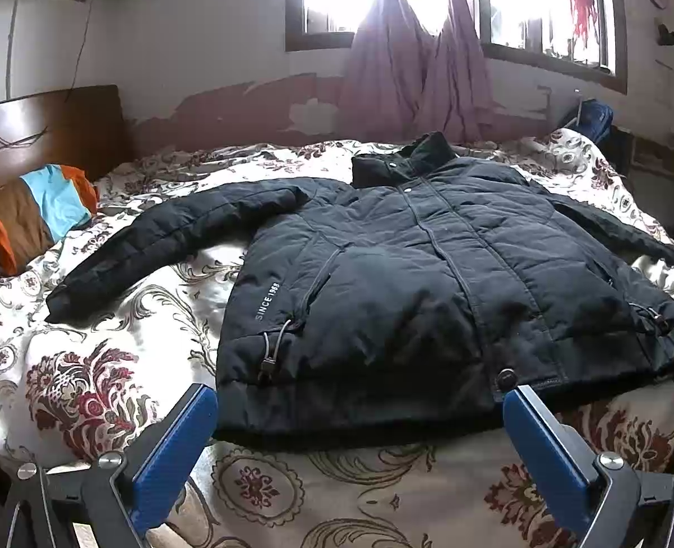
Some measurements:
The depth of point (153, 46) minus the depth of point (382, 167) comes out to 21.2 in.
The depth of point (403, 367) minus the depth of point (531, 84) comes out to -41.3 in.
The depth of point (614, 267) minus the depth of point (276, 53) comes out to -38.4 in.
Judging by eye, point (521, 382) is 8.5 in from the camera.
